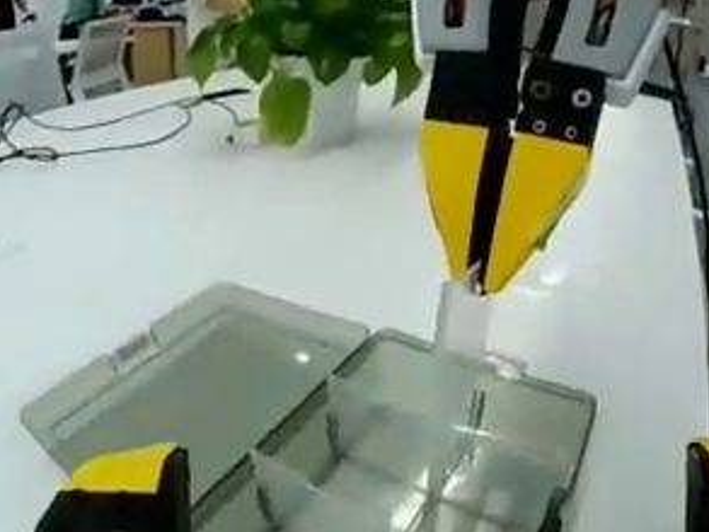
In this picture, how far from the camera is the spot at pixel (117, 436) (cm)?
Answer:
The camera sees the spot at pixel (117, 436) at a depth of 21.7 cm.
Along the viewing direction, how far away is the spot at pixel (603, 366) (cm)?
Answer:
In this image, the depth of the spot at pixel (603, 366) is roughly 30.4 cm.
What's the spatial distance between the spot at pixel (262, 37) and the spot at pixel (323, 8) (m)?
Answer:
The vector from the spot at pixel (262, 37) to the spot at pixel (323, 8) has a length of 0.085 m.
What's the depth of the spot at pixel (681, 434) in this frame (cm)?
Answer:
In this image, the depth of the spot at pixel (681, 434) is roughly 24.4 cm.
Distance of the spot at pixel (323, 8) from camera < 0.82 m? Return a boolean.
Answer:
True
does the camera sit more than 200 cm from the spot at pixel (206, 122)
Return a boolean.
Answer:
False
